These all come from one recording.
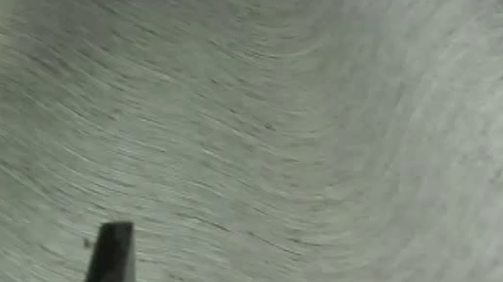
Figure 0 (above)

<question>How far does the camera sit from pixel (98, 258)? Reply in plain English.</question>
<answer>The distance between the camera and pixel (98, 258) comes out to 5.4 inches.</answer>
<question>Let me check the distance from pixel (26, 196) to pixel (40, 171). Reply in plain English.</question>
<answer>In the real scene, pixel (26, 196) and pixel (40, 171) are separated by 1.0 inches, point to point.</answer>
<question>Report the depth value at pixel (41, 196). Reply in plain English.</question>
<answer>As far as I can tell, pixel (41, 196) is 15.7 inches from the camera.</answer>
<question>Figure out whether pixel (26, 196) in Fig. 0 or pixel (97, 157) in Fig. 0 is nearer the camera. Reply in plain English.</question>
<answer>Out of pixel (97, 157) in Fig. 0 and pixel (26, 196) in Fig. 0, closest to the camera is pixel (26, 196) in Fig. 0.</answer>
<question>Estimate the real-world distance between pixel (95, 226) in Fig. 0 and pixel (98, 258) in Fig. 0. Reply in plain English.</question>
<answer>The distance from pixel (95, 226) in Fig. 0 to pixel (98, 258) in Fig. 0 is 10.9 inches.</answer>
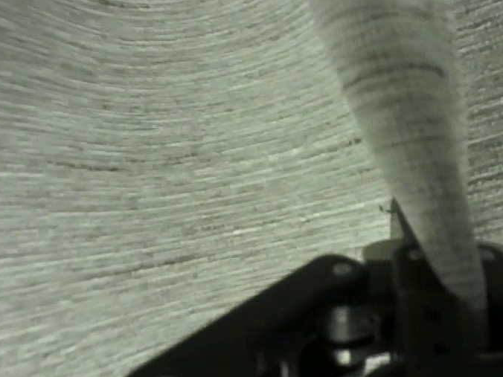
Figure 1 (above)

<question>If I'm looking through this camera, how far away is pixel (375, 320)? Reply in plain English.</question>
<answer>The camera is separated from pixel (375, 320) by 4.9 inches.</answer>
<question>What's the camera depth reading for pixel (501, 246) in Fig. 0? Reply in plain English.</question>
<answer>The distance from the camera to pixel (501, 246) in Fig. 0 is 13.9 inches.</answer>
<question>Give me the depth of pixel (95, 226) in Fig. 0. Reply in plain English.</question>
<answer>Looking through the camera, pixel (95, 226) in Fig. 0 is about 16.0 inches away.</answer>
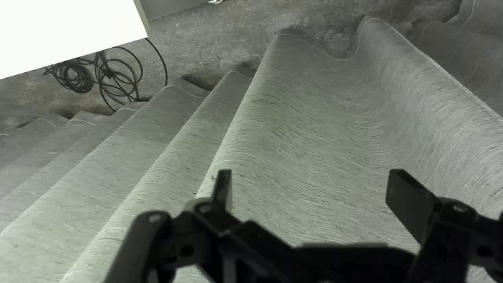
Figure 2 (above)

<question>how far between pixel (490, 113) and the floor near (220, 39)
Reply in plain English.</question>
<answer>The estimated distance from the floor near (220, 39) to pixel (490, 113) is 53.9 inches.</answer>
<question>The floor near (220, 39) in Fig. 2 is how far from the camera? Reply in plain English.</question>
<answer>From the lens, the floor near (220, 39) in Fig. 2 is about 61.5 inches away.</answer>
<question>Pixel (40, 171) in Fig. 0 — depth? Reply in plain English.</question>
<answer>From where the picture was taken, pixel (40, 171) in Fig. 0 is about 16.2 inches away.</answer>
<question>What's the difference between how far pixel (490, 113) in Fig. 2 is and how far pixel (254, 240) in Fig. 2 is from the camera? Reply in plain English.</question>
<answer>Compared with pixel (254, 240) in Fig. 2, pixel (490, 113) in Fig. 2 is farther from the lens by 12.1 inches.</answer>
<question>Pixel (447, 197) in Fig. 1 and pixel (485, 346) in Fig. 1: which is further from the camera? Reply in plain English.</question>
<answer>Of pixel (447, 197) in Fig. 1 and pixel (485, 346) in Fig. 1, the more remote from the camera is pixel (447, 197) in Fig. 1.</answer>
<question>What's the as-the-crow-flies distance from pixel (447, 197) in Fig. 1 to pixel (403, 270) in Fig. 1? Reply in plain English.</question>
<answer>The distance separating pixel (447, 197) in Fig. 1 and pixel (403, 270) in Fig. 1 is roughly 0.9 inches.</answer>
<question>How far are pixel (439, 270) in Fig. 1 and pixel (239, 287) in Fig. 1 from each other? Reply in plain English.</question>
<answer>As the crow flies, pixel (439, 270) in Fig. 1 to pixel (239, 287) in Fig. 1 is 5.5 inches.</answer>
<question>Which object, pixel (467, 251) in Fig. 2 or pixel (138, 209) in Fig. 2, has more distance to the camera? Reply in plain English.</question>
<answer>Seen from the camera, of pixel (467, 251) in Fig. 2 and pixel (138, 209) in Fig. 2 the further one is pixel (138, 209) in Fig. 2.</answer>
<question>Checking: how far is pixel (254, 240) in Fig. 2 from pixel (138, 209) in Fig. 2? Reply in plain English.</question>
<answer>Going straight from pixel (254, 240) in Fig. 2 to pixel (138, 209) in Fig. 2 covers 21.4 inches.</answer>
